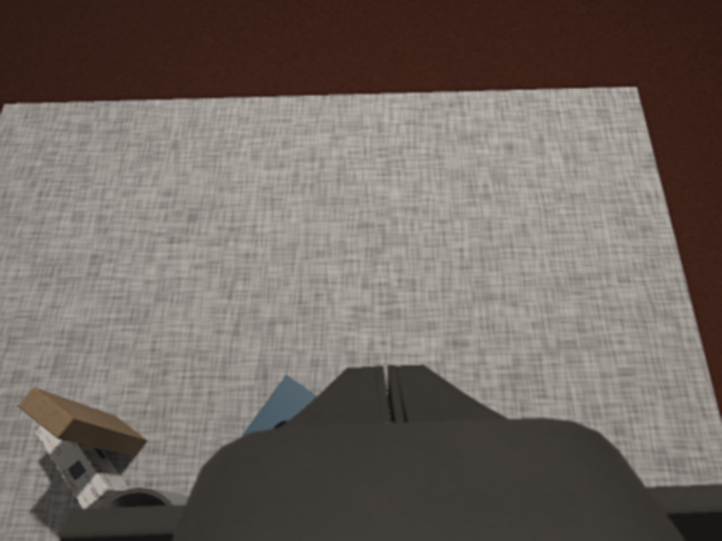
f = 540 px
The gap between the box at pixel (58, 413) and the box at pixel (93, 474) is 0.9 cm.
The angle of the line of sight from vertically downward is 24°.
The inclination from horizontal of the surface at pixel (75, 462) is 0°.
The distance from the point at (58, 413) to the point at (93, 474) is 8.7 cm.
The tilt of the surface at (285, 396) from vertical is 90°.
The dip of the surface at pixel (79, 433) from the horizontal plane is 90°.
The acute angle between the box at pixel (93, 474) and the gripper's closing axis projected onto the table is 50°.
